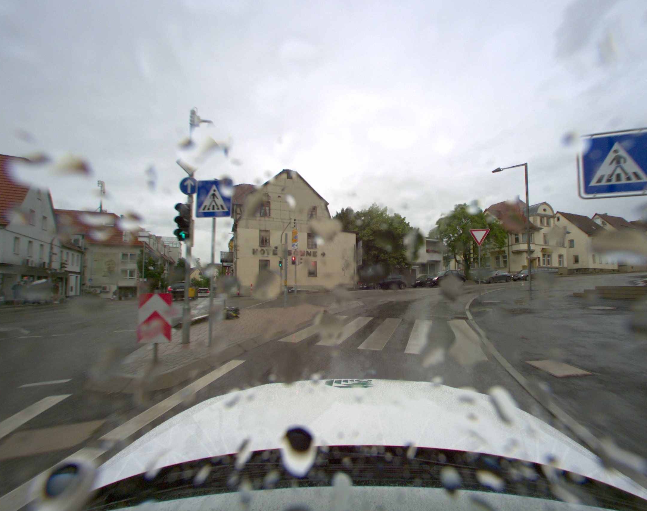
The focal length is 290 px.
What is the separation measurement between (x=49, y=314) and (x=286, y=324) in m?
5.09

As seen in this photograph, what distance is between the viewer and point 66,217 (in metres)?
48.8

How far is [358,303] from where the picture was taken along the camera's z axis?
524 inches

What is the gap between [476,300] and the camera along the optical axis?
12.5 meters

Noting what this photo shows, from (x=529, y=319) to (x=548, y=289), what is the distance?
1095 centimetres

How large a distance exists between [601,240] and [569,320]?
6379 centimetres

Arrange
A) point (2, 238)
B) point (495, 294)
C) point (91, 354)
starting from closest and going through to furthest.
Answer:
point (91, 354), point (495, 294), point (2, 238)

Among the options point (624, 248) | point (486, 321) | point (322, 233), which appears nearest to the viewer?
point (486, 321)

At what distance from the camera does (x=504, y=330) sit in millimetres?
6847

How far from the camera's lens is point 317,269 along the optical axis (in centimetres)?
3170

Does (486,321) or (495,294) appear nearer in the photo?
(486,321)

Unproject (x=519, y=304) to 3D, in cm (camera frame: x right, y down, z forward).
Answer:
(766, 188, 1063)

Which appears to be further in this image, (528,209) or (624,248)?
(624,248)

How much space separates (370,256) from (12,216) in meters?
31.0

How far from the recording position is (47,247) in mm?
29942

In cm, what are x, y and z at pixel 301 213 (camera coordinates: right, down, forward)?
(-229, -438, 3174)

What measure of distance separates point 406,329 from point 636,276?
35.1m

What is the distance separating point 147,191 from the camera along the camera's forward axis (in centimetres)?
562

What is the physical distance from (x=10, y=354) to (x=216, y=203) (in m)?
4.94

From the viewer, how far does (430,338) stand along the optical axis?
6344mm

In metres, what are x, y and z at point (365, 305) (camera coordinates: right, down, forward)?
(1.91, 2.24, 12.91)

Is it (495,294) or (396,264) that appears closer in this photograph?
(495,294)

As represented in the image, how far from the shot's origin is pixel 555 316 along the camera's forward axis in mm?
7854
